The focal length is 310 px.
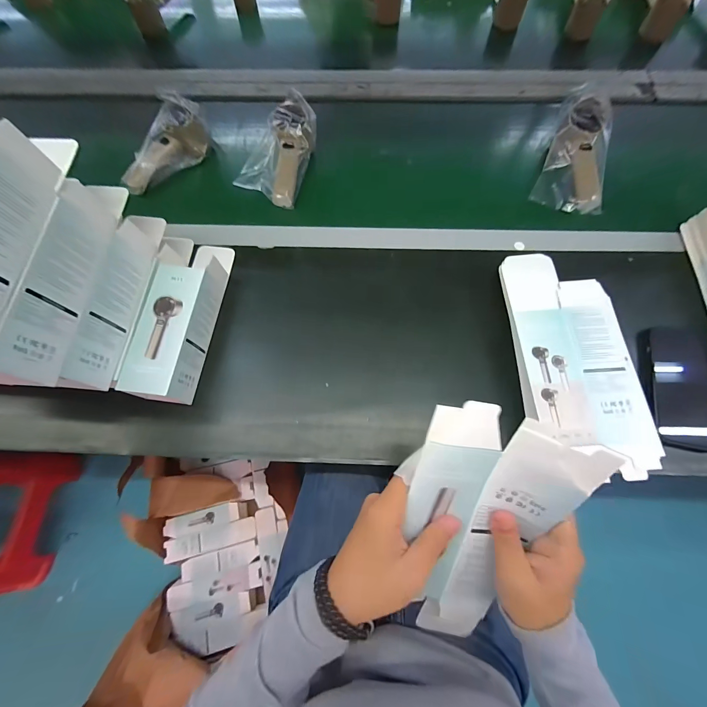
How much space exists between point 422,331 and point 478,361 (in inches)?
3.52

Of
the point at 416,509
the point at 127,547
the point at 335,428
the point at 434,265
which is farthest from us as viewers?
the point at 127,547

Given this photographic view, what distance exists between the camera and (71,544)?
40.98 inches

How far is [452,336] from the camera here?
45.1 centimetres

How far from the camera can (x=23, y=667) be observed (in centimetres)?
105.9

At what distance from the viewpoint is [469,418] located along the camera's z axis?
0.21 metres

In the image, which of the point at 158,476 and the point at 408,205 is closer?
the point at 408,205

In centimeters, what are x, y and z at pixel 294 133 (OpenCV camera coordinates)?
(-9.2, -34.5, 49.2)

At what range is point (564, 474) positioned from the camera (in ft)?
0.70

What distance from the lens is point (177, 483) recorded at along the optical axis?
95.5 centimetres

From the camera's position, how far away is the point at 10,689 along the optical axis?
1043 mm

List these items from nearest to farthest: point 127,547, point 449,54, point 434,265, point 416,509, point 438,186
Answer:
point 416,509 < point 434,265 < point 438,186 < point 449,54 < point 127,547

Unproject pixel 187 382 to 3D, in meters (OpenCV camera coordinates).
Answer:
(-0.200, 0.034, 0.380)

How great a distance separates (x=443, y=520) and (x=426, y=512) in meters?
0.02

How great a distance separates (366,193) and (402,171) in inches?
2.92

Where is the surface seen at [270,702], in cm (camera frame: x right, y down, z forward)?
(-6.3, 26.6, 24.0)

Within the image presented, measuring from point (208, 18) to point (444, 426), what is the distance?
3.640ft

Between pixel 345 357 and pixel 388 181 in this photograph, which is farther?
pixel 388 181

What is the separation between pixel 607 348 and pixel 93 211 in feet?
1.89

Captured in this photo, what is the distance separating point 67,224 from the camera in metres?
0.29

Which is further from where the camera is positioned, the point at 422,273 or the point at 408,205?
the point at 408,205

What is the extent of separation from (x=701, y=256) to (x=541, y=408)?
35.4 cm

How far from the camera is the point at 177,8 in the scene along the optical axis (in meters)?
0.72
